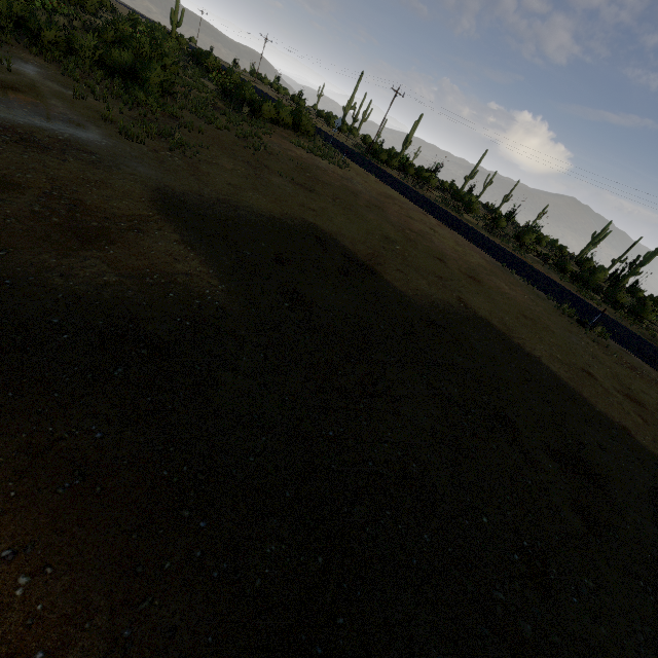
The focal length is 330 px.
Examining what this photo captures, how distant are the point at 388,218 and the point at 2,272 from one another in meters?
16.1

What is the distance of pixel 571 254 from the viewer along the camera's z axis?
2657 inches

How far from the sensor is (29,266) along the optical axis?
449cm

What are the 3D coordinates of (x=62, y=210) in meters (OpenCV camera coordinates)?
(-4.69, -2.09, 5.78)

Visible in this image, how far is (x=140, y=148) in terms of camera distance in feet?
33.2

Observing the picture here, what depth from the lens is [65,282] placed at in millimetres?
4504

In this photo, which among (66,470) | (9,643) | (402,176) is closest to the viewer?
(9,643)

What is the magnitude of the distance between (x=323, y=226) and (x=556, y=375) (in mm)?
8797

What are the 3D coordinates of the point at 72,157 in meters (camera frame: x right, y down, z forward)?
(-5.88, -3.92, 7.54)

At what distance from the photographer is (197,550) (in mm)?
2717

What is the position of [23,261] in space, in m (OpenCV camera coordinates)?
(-4.21, -0.93, 4.52)

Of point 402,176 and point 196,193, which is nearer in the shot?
point 196,193

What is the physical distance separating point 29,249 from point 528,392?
10.1m

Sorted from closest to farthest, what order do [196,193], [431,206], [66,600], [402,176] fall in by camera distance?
[66,600]
[196,193]
[431,206]
[402,176]

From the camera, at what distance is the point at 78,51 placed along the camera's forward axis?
16234mm

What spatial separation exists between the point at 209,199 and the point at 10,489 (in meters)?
8.17

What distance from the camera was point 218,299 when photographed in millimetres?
5586

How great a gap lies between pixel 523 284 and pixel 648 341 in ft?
36.0

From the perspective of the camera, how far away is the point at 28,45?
1420cm

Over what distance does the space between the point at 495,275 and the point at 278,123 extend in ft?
67.1

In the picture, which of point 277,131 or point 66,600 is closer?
point 66,600

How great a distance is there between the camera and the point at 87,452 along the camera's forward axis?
2977 mm
